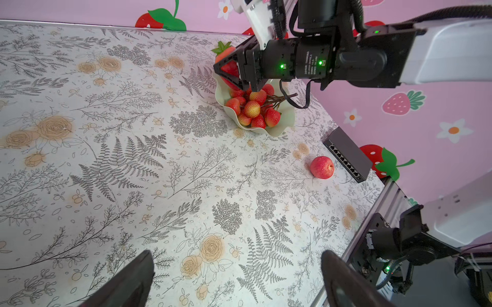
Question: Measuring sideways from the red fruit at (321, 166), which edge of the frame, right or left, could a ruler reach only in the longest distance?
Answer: Left

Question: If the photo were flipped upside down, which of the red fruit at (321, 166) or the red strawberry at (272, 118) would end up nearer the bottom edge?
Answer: The red strawberry

